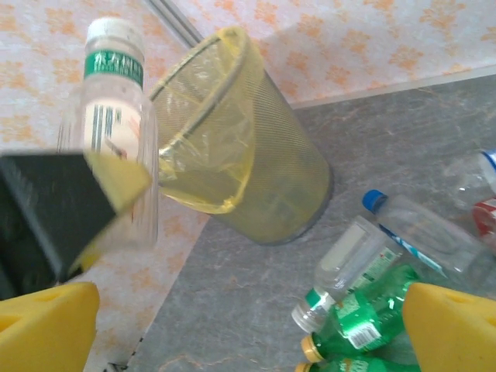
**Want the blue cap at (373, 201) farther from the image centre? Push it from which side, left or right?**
left

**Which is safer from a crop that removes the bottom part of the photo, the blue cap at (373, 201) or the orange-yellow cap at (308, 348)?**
the blue cap

